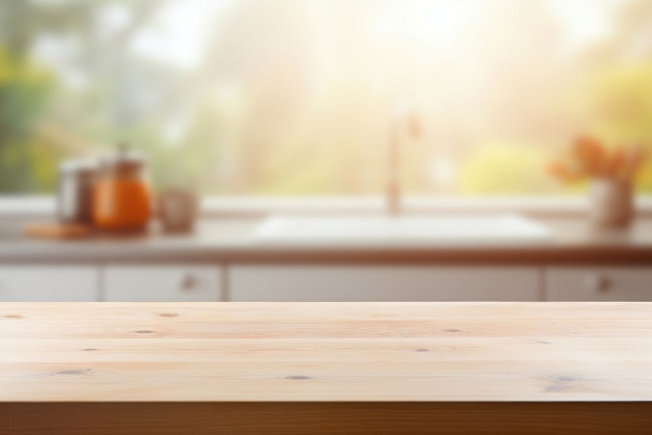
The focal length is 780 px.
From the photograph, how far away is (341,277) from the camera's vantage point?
209 cm

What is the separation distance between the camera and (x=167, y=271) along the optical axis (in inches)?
82.4

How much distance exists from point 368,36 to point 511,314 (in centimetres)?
209

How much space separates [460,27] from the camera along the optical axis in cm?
291

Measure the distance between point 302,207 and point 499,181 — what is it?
76cm

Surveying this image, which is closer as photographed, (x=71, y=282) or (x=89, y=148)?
(x=71, y=282)

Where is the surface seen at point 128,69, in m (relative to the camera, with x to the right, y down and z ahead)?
(-0.75, -0.56, 2.95)

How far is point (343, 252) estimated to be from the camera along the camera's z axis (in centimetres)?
206

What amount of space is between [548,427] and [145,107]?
99.4 inches

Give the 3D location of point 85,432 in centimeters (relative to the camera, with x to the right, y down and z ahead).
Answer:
(-20, 18, 66)

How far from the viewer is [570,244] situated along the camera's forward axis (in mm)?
2055

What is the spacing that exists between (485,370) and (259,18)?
2.40m

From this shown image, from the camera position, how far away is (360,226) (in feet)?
8.64

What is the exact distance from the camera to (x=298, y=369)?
2.41 feet

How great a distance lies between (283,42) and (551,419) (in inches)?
96.7

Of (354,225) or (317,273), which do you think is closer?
(317,273)

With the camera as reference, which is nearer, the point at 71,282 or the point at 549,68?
the point at 71,282

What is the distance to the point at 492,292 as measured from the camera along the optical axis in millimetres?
2082

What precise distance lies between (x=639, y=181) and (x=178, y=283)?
1811 mm

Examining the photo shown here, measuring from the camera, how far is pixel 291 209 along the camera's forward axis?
9.41ft

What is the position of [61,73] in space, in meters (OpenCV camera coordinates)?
(-1.00, -0.54, 2.94)
